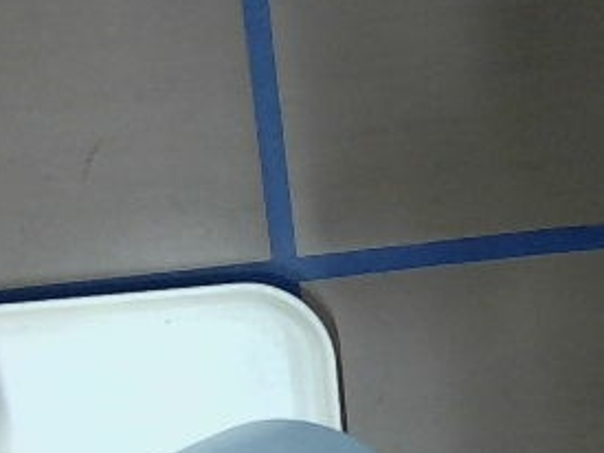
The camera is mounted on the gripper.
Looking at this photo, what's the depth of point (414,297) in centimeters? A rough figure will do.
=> 42
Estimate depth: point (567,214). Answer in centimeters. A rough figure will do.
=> 42
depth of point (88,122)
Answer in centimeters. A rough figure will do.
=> 42
